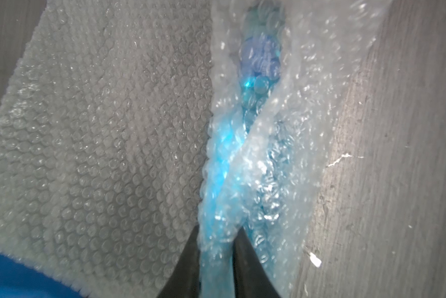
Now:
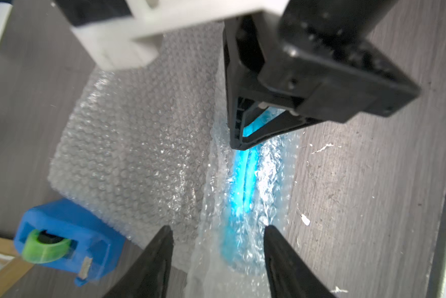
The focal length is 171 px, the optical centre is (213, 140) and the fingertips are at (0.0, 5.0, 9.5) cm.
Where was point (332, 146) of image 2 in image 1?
[350, 157]
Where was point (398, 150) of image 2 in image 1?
out of view
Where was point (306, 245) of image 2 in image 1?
[317, 293]
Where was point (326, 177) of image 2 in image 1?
[342, 201]
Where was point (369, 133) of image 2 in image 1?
[403, 135]
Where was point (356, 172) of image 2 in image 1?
[385, 192]
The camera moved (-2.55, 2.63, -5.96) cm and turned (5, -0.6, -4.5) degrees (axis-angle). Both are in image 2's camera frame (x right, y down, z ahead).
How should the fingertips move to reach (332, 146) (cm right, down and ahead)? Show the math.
In image 1: (350, 157)
Lens distortion: small
Corrected for the turn = (350, 157) rotated by (-5, 0.6, 4.5) degrees = (353, 184)
Parallax in y = 184 − 146 = 38 px
Pixels from centre = 184 − 140 = 44 px
Depth = (focal length × move down − pixels from centre × move ahead) ÷ parallax = (171 × 2.63 − 44 × (-5.96)) ÷ 38 = (449.73 − (-262.24)) ÷ 38 = 711.97 ÷ 38 = 18.7 cm
Right of the camera = (x − centre x) × depth ÷ focal length = (332 − 213) × 18.7 ÷ 171 = 13.0 cm
Down from the camera = (y − centre y) × depth ÷ focal length = (146 − 140) × 18.7 ÷ 171 = 0.7 cm
Offset = (right, down, depth) − fingertips = (13.0, 0.7, 18.7) − (0.0, 5.0, 9.5) = (13.0, -4.3, 9.2) cm
Would closing now pinch that exact spot? no
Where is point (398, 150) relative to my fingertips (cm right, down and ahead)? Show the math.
In image 1: out of view, so can't triangulate
Estimated depth ≈ 17.9 cm
Right of the camera ≈ 19.4 cm
Down from the camera ≈ 0.9 cm
Offset = (right, down, depth) − fingertips = (19.4, 0.9, 17.9) − (0.0, 5.0, 9.5) = (19.4, -4.1, 8.4) cm
Would closing now pinch that exact spot? no
